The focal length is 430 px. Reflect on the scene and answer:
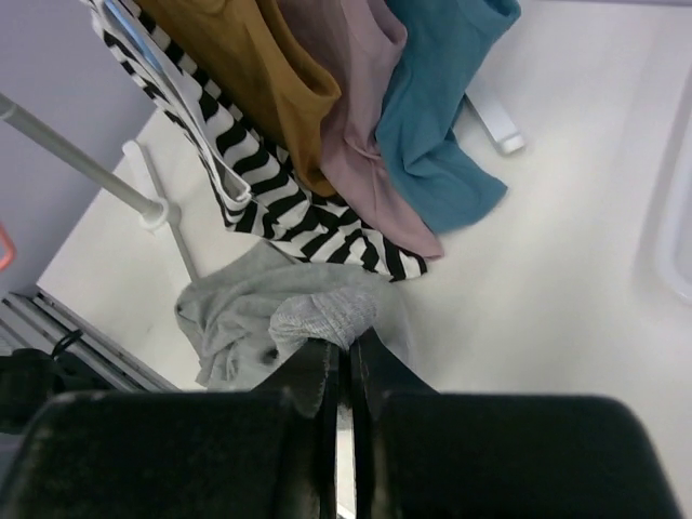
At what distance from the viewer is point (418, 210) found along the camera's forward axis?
502mm

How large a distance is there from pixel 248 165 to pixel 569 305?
13.89 inches

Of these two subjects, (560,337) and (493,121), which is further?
(493,121)

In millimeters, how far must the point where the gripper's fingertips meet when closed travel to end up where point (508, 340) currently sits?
342

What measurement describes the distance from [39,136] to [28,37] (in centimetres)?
28.3

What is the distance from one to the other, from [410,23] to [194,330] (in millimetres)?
449

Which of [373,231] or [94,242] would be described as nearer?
[373,231]

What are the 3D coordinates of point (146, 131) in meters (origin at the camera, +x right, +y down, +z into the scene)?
(-0.378, -0.247, 0.780)

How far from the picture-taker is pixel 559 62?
54.7 centimetres

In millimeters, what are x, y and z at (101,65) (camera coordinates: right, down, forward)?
(-433, -346, 727)

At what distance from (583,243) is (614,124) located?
158mm

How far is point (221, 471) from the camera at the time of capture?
0.031 metres

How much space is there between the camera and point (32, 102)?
66.5cm

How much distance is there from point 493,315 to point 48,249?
77.2cm

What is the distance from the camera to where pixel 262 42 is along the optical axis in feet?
1.206

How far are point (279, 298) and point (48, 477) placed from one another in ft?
1.595

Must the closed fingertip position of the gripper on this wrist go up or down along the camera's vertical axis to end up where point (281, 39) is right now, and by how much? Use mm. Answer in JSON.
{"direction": "up", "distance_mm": 223}

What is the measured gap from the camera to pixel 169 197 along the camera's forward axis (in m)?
0.693

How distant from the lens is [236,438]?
32 mm

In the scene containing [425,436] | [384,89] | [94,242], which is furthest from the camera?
[94,242]

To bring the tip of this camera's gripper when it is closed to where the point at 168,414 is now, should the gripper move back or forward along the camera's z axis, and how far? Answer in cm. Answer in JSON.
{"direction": "back", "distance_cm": 11.6}

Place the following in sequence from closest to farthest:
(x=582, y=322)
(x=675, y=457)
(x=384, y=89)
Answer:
(x=675, y=457), (x=582, y=322), (x=384, y=89)

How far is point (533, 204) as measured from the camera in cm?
48.7

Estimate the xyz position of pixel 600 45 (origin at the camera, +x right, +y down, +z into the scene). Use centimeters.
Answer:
(32.1, -28.0, 53.6)

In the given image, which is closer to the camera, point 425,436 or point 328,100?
point 425,436

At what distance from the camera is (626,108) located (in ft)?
1.619

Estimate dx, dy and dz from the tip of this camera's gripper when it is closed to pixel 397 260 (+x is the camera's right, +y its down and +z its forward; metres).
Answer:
(0.056, -0.024, 0.338)
